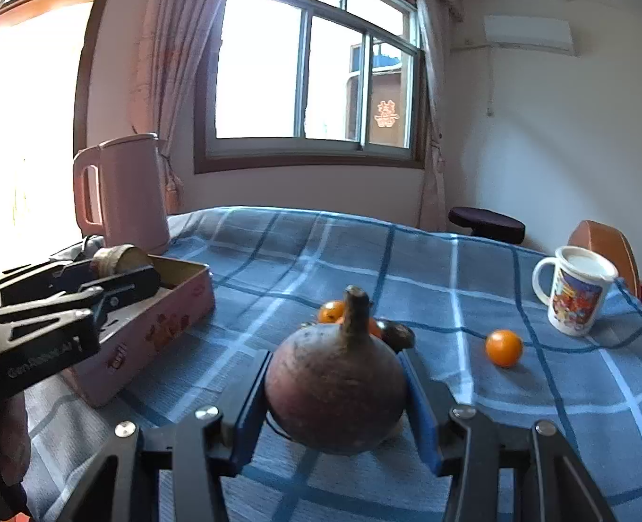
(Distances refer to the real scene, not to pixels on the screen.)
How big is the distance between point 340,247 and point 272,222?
138mm

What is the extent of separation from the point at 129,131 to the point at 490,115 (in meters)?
2.58

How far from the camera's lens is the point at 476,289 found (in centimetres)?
37.1

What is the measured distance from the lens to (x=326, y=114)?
1.67 metres

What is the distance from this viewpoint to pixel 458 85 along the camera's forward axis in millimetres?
2089

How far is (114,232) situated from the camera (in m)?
0.43

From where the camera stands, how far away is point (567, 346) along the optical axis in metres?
0.25

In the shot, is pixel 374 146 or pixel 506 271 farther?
pixel 374 146

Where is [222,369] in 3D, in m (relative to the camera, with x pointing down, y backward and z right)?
(0.091, -0.225, -0.086)

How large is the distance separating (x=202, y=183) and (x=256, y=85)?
61.6 centimetres

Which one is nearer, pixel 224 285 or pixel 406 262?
pixel 224 285

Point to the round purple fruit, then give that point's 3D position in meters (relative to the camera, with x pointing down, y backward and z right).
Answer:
[336,396], at (0.039, -0.076, 0.004)

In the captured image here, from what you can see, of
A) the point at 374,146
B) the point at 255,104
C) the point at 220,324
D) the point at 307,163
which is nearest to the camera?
the point at 220,324

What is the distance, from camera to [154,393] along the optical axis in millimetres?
191

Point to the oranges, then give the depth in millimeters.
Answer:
(332, 311), 268 millimeters

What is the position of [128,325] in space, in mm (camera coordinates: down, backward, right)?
(52, -204, -167)

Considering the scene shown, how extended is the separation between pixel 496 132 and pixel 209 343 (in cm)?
265.1

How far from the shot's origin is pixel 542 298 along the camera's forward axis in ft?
1.07

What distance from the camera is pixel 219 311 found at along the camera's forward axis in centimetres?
31.9
